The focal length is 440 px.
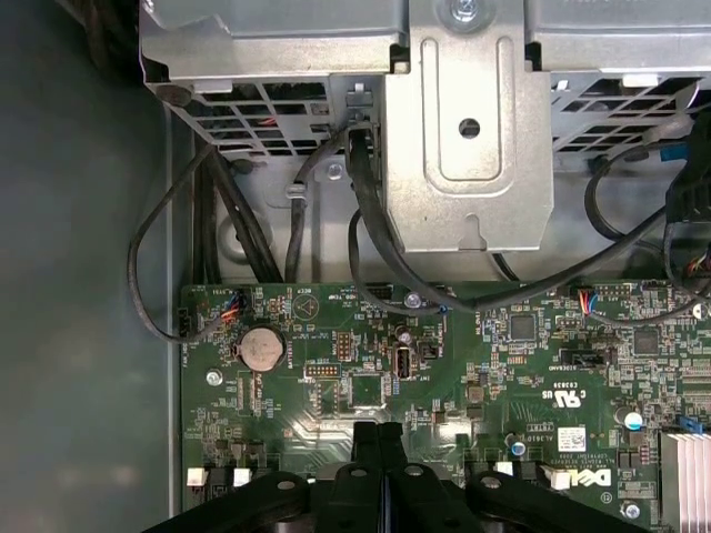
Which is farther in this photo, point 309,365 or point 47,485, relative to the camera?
point 309,365

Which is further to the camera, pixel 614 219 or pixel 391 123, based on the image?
pixel 614 219

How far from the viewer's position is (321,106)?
15.5cm

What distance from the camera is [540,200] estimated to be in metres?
0.126

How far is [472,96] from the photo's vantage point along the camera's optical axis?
12.7 cm

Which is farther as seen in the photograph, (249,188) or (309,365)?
(249,188)

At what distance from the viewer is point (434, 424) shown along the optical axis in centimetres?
20.7

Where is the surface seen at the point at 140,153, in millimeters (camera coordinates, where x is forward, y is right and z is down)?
(179, -87, -48)

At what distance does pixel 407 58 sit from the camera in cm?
13.4

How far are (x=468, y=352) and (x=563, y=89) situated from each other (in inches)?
4.67

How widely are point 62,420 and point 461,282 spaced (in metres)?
0.164

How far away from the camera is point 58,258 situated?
129mm

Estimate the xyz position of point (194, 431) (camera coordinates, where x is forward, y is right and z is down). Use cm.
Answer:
(20.9, -7.5, 7.6)

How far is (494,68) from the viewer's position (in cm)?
12.7

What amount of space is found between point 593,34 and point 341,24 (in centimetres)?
7.5

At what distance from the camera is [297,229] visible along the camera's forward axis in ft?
0.733

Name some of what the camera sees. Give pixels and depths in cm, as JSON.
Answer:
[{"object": "grey metal drive cage", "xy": [467, 144], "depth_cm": 12.7}]

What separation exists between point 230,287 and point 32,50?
117 mm
